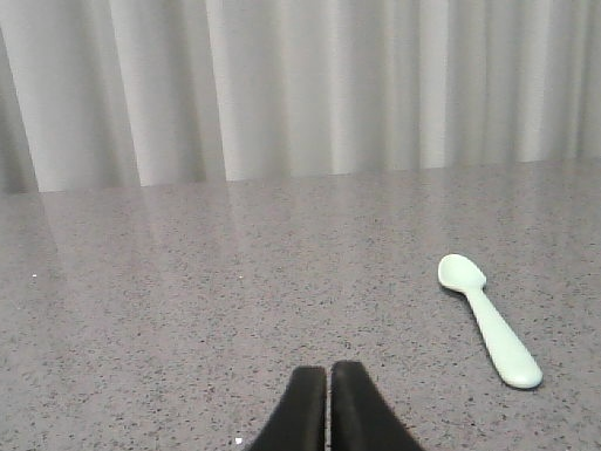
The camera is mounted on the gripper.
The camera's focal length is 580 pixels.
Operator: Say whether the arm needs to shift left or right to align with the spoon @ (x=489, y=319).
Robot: From what I can see, right.
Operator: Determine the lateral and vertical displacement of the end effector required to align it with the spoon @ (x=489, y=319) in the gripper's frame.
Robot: The gripper should go 10.8 cm right and 9.9 cm down.
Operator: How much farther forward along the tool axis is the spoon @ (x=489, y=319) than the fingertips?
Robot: Still 22.4 cm.
